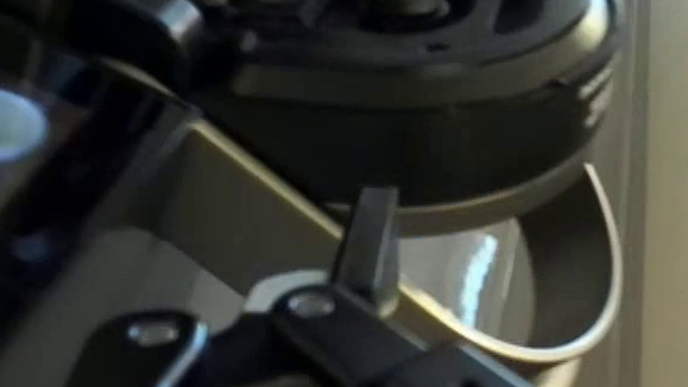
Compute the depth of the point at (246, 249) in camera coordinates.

19.9 cm

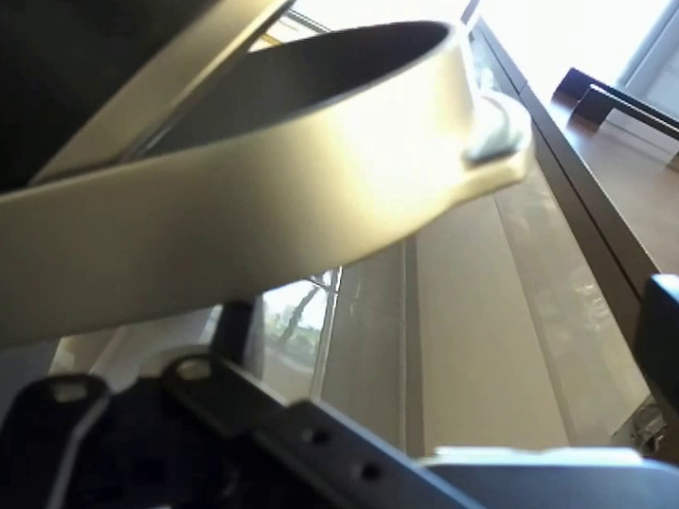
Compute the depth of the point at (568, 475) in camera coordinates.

9.6 cm

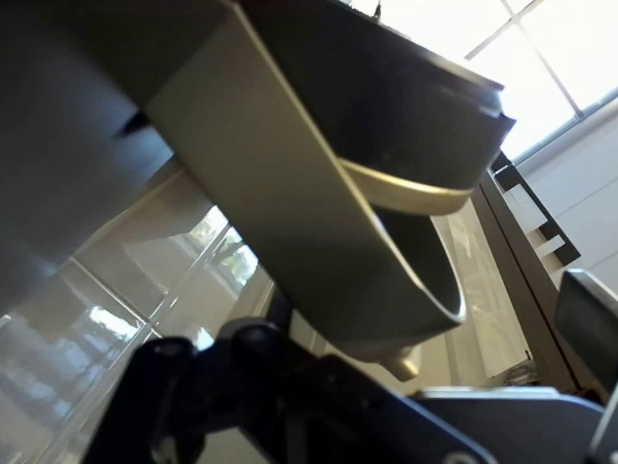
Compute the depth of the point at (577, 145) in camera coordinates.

339.7 cm

